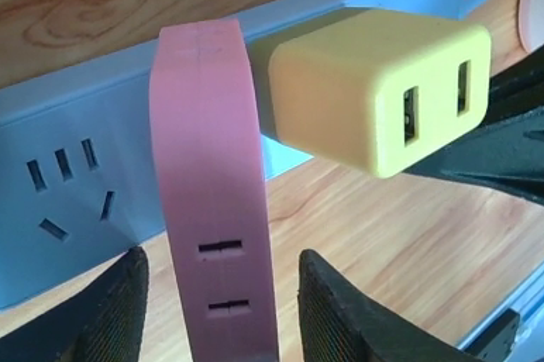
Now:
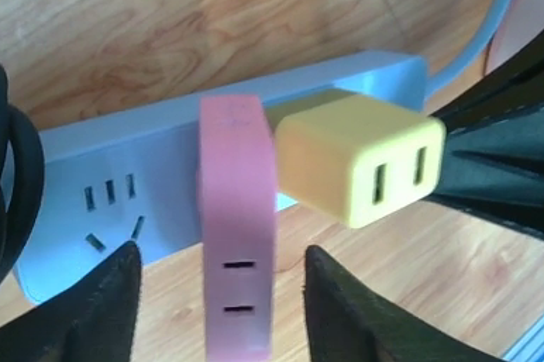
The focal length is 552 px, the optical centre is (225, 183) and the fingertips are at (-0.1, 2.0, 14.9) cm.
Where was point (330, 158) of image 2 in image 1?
[342, 86]
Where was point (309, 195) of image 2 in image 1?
[317, 141]
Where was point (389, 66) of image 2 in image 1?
out of view
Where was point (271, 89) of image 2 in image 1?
[263, 17]
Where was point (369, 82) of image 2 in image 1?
out of view
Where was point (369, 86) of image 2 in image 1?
[390, 1]
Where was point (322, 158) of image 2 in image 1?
[331, 88]
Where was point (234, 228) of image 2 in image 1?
[211, 199]
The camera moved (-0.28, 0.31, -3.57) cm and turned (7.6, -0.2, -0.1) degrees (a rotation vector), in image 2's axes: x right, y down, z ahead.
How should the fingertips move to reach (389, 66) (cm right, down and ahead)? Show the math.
Same point in image 1: out of view, so can't triangulate
Depth ≈ 20.7 cm
Right of the camera = (x − centre x) × depth ÷ focal length = (389 − 225) × 20.7 ÷ 552 = 6.1 cm
Down from the camera = (y − centre y) × depth ÷ focal length = (66 − 183) × 20.7 ÷ 552 = -4.4 cm
From the fingertips = (right, down, depth) − fingertips = (6.1, -4.4, 20.7) − (-0.1, 2.0, 14.9) = (6.2, -6.4, 5.8) cm
Would the fingertips close on that exact spot? no
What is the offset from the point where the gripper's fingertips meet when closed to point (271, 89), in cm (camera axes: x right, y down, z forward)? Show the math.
Same point in image 1: (263, 17)
Lens distortion: small
Corrected for the turn = (263, 17) rotated by (-7.6, 0.2, 0.1) degrees = (264, 94)
Disparity in x = 264 − 271 = -7 px, too small to triangulate
Depth ≈ 18.7 cm
Right of the camera = (x − centre x) × depth ÷ focal length = (271 − 225) × 18.7 ÷ 552 = 1.6 cm
Down from the camera = (y − centre y) × depth ÷ focal length = (89 − 183) × 18.7 ÷ 552 = -3.2 cm
From the fingertips = (right, down, depth) − fingertips = (1.6, -3.2, 18.7) − (-0.1, 2.0, 14.9) = (1.7, -5.2, 3.8) cm
Would the fingertips close on that exact spot? no
